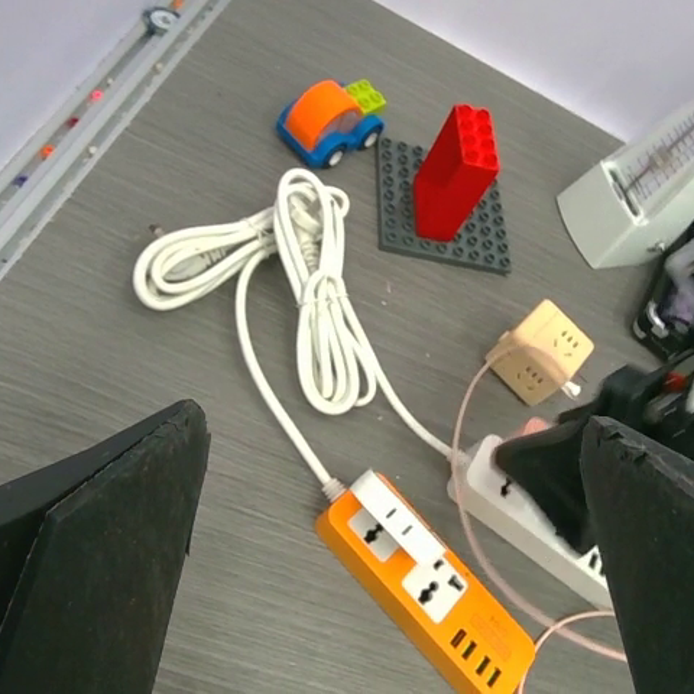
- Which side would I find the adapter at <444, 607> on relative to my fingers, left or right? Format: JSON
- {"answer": "right"}
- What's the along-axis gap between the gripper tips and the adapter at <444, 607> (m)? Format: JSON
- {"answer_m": 0.044}
